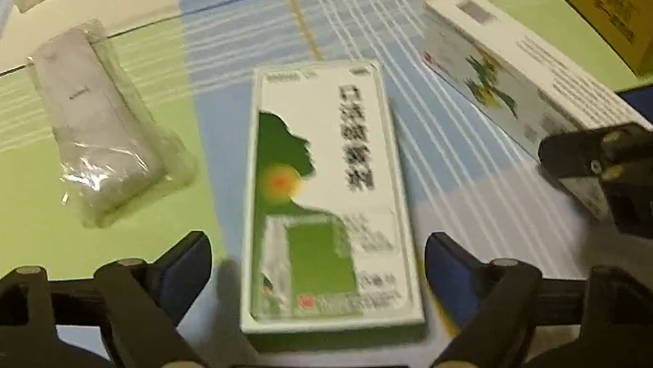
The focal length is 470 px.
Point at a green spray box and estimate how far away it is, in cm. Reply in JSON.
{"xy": [330, 268], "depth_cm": 13.5}
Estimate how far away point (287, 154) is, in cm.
16.6
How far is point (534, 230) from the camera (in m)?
0.174
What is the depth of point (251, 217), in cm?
14.9
